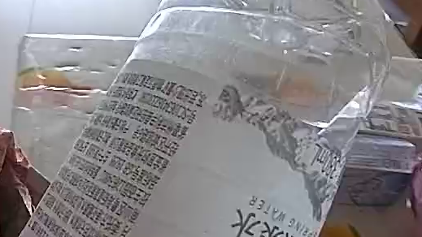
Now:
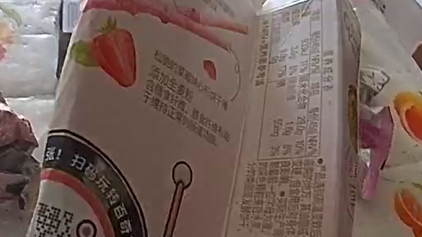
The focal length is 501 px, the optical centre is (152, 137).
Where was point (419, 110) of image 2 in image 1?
out of view
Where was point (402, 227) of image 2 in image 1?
out of view
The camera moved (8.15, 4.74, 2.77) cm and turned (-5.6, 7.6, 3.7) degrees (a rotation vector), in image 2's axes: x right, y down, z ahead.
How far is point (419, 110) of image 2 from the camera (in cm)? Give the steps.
In image 1: out of view, so can't triangulate
Depth by eye ≈ 43.1 cm
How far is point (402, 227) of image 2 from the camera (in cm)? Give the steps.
In image 1: out of view, so can't triangulate
Depth by eye ≈ 34.2 cm
